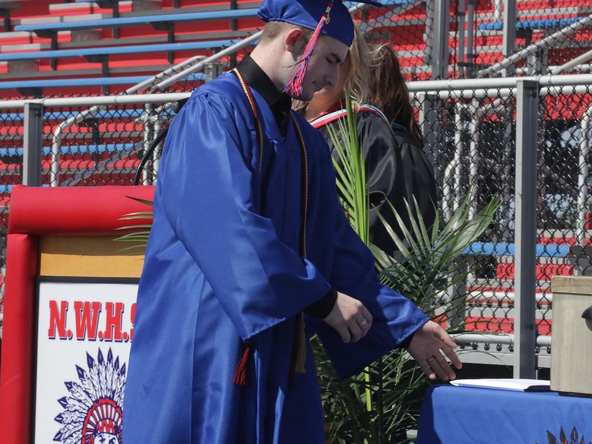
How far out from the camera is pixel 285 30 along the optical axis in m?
4.40

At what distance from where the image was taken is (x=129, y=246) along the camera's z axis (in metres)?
5.79

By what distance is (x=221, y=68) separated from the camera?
11.0m

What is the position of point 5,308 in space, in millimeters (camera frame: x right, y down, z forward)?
(-879, 262, 6083)

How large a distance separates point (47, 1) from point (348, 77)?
67.0ft

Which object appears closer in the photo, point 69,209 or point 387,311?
point 387,311

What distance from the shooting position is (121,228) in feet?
18.8

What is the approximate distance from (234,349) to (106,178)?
1136cm

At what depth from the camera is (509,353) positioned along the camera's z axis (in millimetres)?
7463

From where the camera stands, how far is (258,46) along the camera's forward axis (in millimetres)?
4538

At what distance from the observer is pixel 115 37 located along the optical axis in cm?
2308

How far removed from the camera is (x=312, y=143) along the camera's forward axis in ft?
15.6

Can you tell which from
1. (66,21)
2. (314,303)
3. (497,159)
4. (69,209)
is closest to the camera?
(314,303)

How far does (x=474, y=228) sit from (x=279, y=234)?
1.82 meters

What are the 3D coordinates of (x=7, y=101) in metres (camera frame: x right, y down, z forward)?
(-1.25, -0.52, 8.74)

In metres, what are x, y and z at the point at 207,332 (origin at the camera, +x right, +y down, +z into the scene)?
(-0.18, 0.22, 4.10)

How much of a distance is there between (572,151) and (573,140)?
1847 millimetres

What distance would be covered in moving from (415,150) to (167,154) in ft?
7.13

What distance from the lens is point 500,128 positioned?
879 centimetres

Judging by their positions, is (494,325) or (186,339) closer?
(186,339)

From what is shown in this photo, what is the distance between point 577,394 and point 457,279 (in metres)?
1.16

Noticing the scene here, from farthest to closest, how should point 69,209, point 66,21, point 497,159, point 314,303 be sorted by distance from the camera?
1. point 66,21
2. point 497,159
3. point 69,209
4. point 314,303
